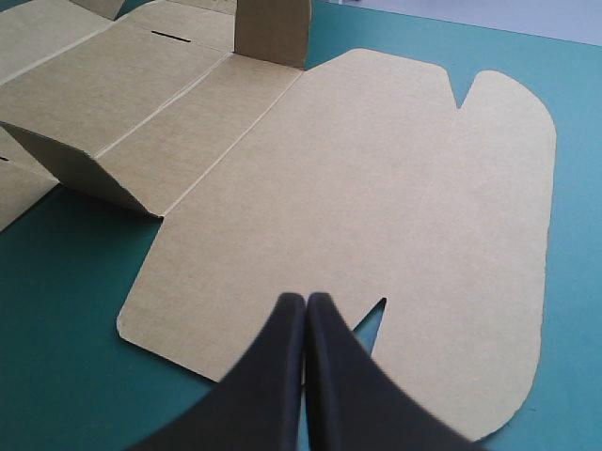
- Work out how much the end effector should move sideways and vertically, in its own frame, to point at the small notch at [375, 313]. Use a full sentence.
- The in-plane displacement from the gripper axis to the small notch at [375, 313] amounts to 0.049m to the right and 0.106m down.
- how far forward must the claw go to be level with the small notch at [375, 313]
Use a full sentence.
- In the gripper's forward direction, the gap from the tips to the small notch at [375, 313] measures 0.162m.
